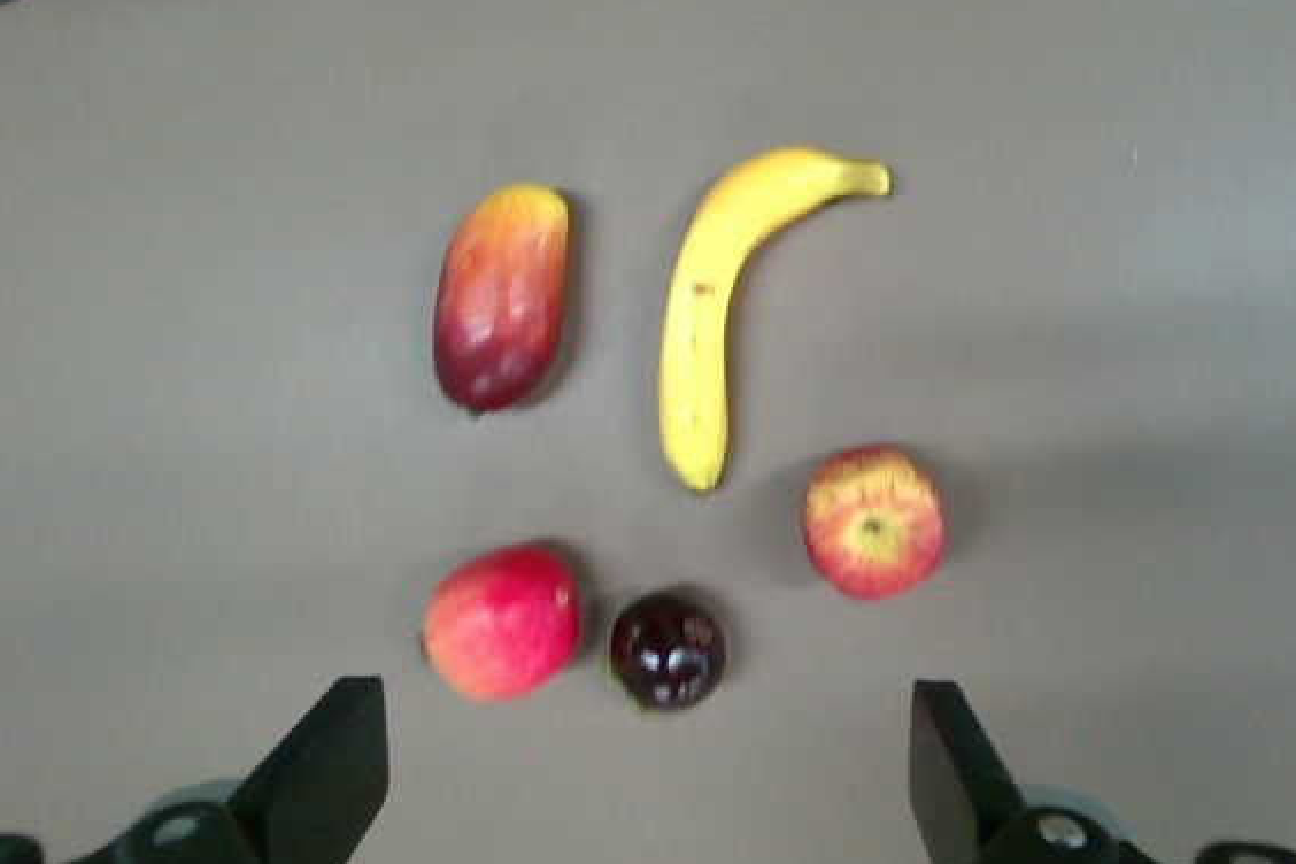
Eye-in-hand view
With respect to the picture, does the banana head down or up to reach the apple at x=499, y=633? down
Relative to the banana, is the apple on the left or the right in the image? left
Vertically in the frame, which direction is the apple from the red-yellow fruit at x=499, y=297: down or up? down
